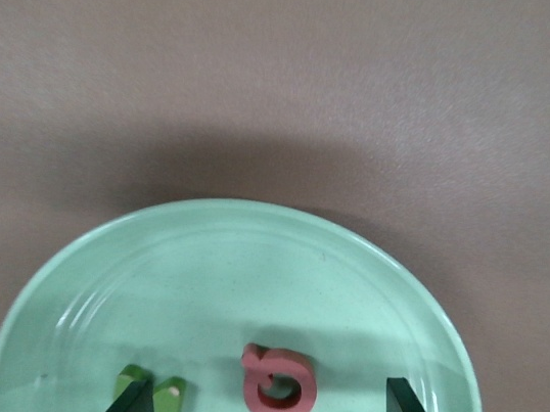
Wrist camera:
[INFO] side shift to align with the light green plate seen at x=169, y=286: 4.3 cm left.
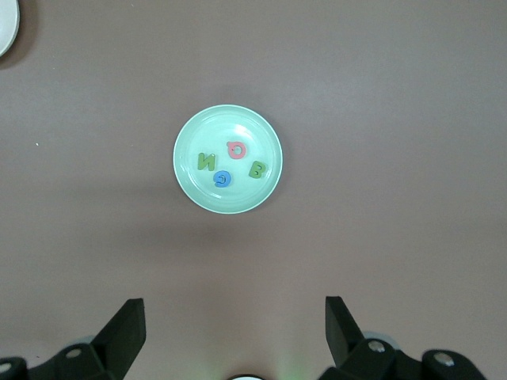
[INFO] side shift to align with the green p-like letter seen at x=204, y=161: 8.0 cm left.
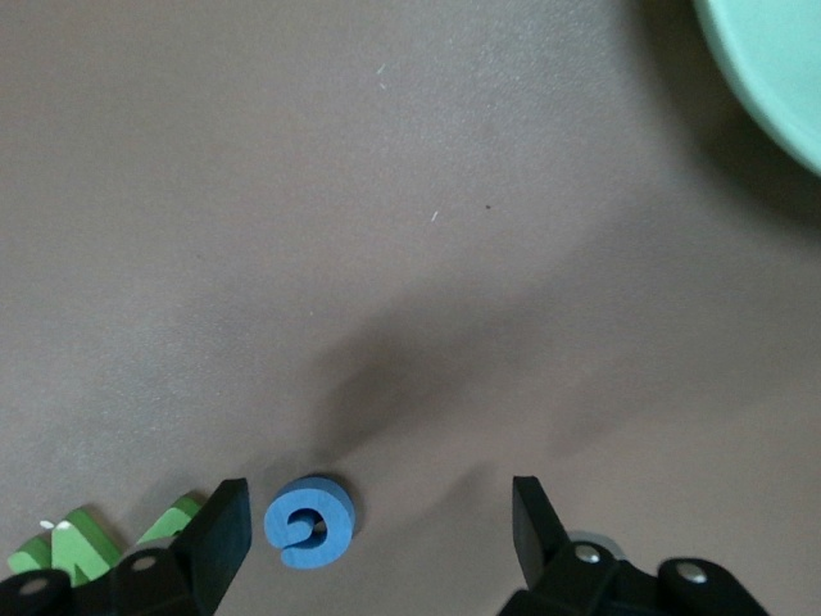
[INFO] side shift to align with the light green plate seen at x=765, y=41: 11.9 cm right.
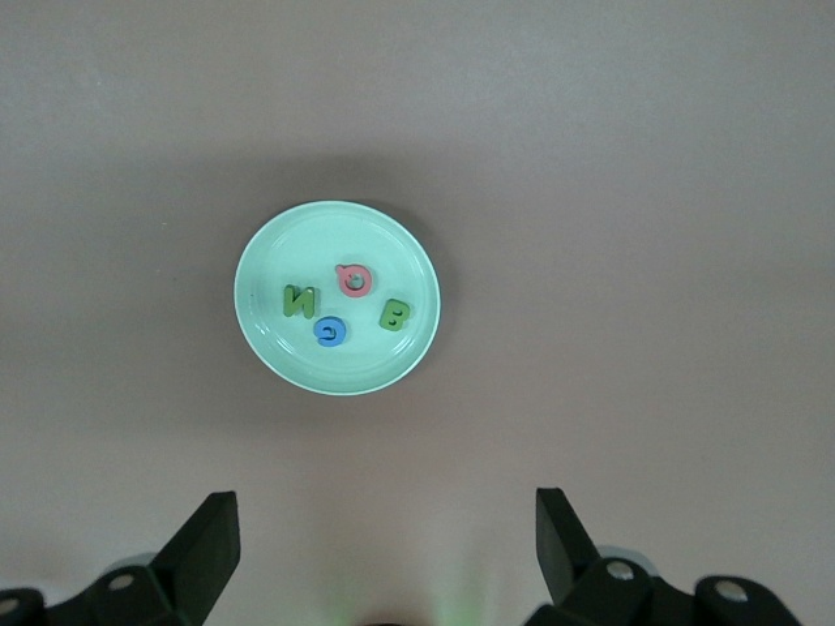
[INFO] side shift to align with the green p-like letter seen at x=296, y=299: 10.9 cm left.
